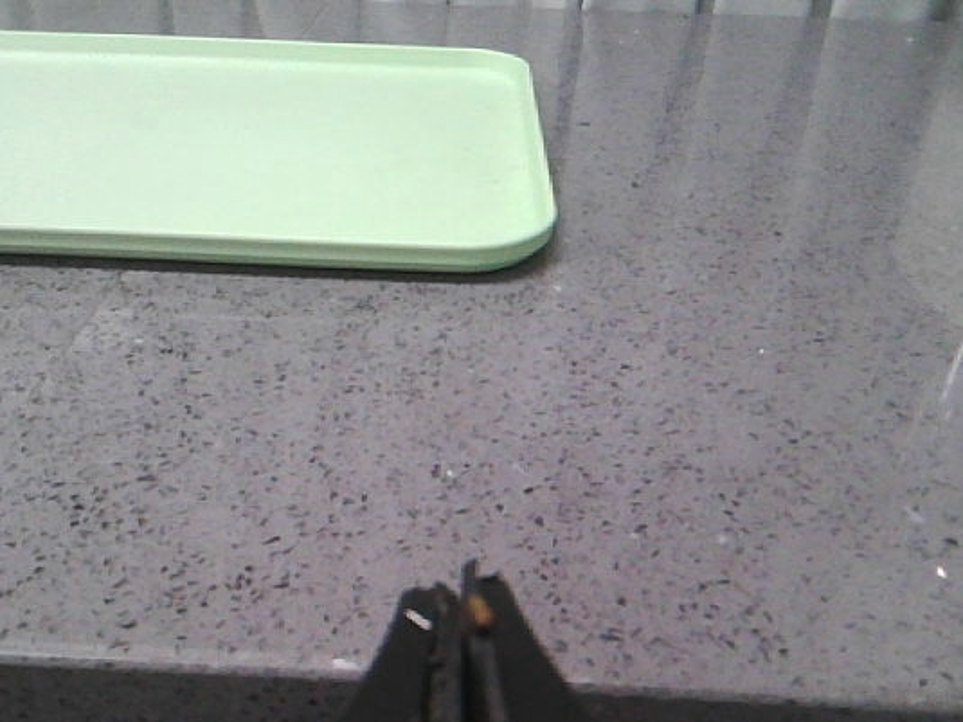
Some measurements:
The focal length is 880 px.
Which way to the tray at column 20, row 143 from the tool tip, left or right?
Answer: Left.
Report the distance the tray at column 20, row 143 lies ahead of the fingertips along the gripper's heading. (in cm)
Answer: 30.2 centimetres.
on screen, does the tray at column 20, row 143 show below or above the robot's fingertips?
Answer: Above.
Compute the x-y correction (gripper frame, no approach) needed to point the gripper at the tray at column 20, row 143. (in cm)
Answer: Left 18.6 centimetres / up 4.4 centimetres.
